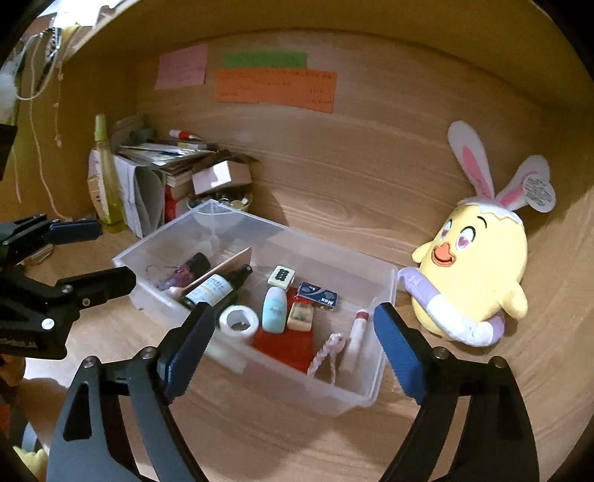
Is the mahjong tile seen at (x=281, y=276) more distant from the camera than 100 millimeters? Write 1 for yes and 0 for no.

1

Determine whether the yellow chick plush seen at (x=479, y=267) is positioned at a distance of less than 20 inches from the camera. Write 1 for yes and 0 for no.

1

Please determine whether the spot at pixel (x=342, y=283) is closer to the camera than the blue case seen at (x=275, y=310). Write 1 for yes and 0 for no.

0

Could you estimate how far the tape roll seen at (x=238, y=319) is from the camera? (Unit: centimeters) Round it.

The tape roll seen at (x=238, y=319) sits about 22 centimeters away.

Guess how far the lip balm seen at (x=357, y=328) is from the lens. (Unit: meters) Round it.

Roughly 0.23 meters from the viewpoint.

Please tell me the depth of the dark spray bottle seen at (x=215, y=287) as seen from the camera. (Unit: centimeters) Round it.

22 centimeters or so.

